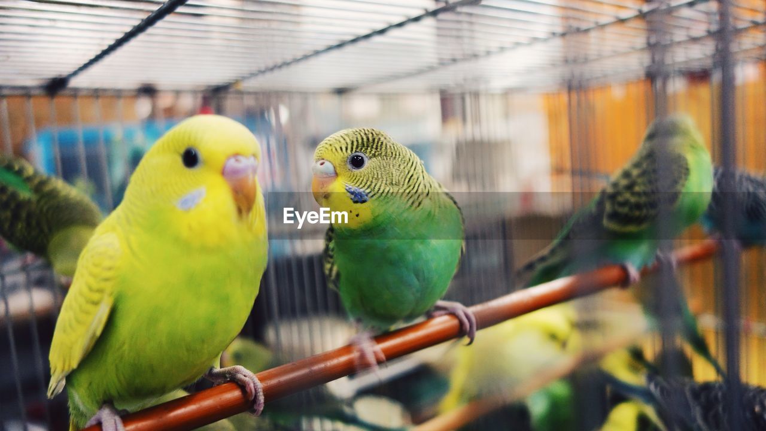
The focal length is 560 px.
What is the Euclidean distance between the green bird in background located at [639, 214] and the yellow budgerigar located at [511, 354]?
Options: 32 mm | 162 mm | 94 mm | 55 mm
94 mm
